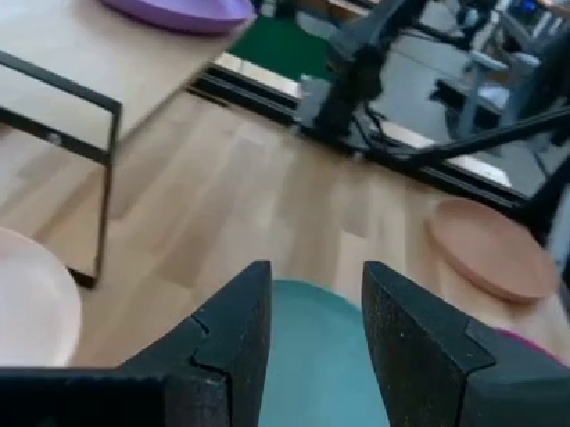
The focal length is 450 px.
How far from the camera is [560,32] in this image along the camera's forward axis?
78.16 inches

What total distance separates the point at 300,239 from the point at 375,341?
1.385 feet

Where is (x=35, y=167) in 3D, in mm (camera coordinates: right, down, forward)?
(-257, -48, 458)

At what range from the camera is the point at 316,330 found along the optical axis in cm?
42.0

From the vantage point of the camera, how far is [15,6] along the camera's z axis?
1.265 feet

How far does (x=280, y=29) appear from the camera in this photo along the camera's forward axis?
64.10 inches

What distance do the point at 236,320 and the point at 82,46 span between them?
37.7 centimetres

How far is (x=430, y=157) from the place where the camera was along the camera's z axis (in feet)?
2.349

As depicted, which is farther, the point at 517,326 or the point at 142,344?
the point at 517,326

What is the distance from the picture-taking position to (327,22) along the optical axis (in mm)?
1687

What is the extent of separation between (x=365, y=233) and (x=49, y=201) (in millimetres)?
359

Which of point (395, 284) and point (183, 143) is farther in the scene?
point (183, 143)

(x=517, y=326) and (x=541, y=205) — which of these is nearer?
(x=517, y=326)

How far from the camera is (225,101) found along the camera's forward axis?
713 millimetres

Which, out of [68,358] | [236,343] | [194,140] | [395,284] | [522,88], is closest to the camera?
[236,343]

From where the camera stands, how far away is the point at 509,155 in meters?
3.025

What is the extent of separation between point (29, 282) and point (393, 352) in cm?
35.3

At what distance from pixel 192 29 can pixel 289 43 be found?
1.272m

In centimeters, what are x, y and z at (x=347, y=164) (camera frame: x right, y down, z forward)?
(9.6, -7.6, 69.1)

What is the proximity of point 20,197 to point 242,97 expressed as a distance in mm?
383

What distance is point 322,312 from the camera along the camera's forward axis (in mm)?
438

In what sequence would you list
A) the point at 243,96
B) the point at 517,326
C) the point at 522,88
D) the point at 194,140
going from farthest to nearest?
the point at 522,88, the point at 243,96, the point at 194,140, the point at 517,326

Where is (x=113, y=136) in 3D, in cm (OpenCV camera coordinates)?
(-10.6, -4.7, 27.4)
